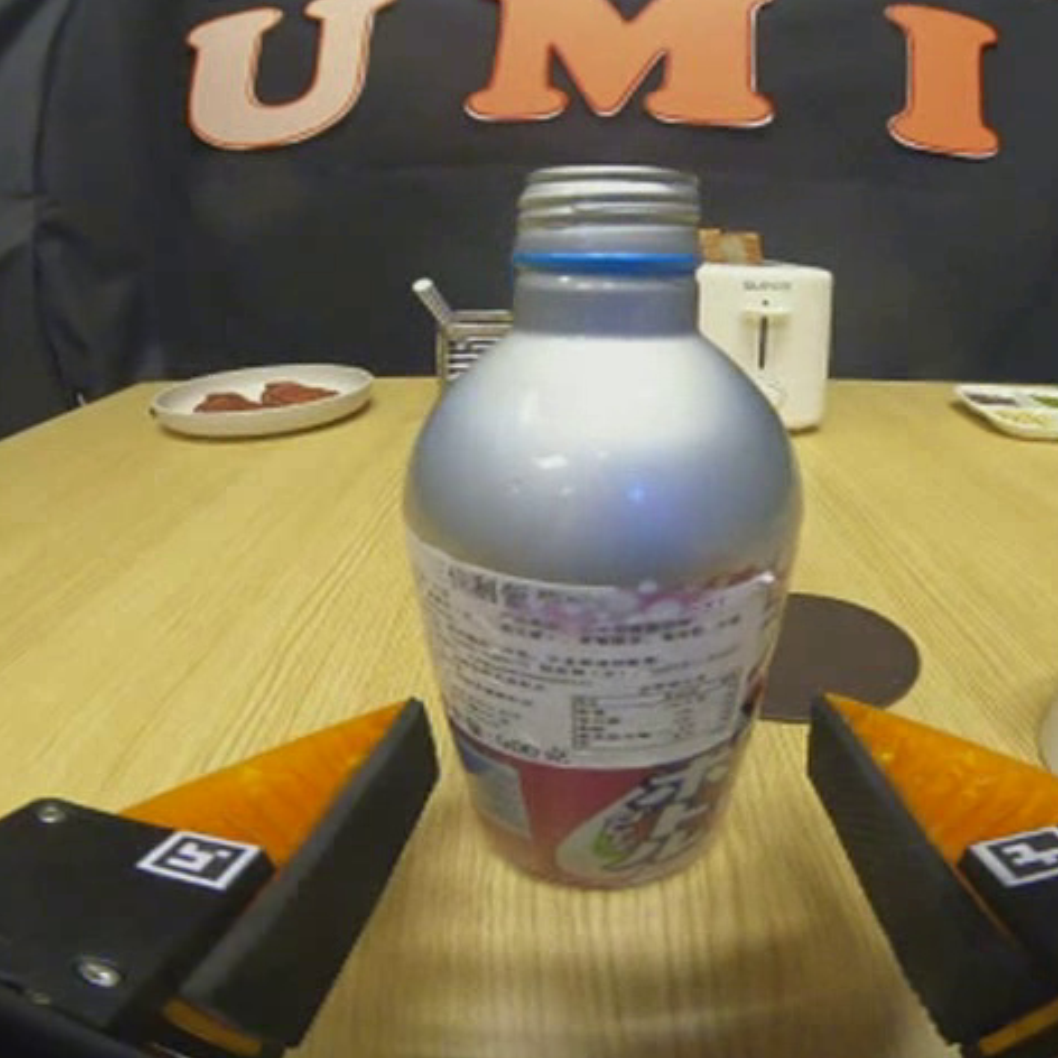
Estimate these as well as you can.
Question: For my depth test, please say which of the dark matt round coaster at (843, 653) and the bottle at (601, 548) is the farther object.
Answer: the dark matt round coaster

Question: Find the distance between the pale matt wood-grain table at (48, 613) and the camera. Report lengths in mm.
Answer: 266 mm

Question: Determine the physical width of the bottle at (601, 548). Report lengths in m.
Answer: 0.060 m

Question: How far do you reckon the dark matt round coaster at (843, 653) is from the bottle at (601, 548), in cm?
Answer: 17.2 cm

